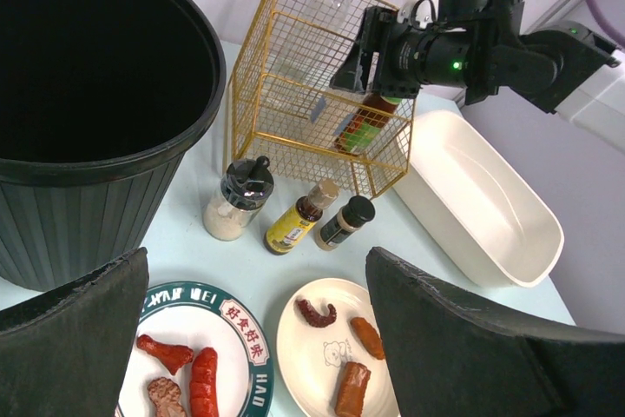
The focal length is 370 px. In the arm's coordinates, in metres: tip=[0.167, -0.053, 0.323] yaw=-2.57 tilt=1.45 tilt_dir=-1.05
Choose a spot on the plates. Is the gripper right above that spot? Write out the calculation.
Plates: pixel (258, 354)
Spot straight below the gripper: (152, 375)
Offset right in the image ≈ 0.119 m
Offset up in the image ≈ 0.028 m
Image right, in the arm's axes = (cos(yaw), sin(yaw)) = (cos(-2.57), sin(-2.57)) = (-0.841, -0.541)
Image up, in the arm's axes = (-sin(yaw), cos(yaw)) = (0.541, -0.841)
Move = offset right · image right + offset up · image up = 0.119 · (-0.841, -0.541) + 0.028 · (0.541, -0.841) = (-0.085, -0.088) m
New position = tip + move = (0.167, -0.053) + (-0.085, -0.088) = (0.082, -0.141) m
Length of the move = √((-0.085)² + (-0.088)²) = 0.122 m
Lined up (within 0.02 m)? 0.122 ≥ 0.02, so no
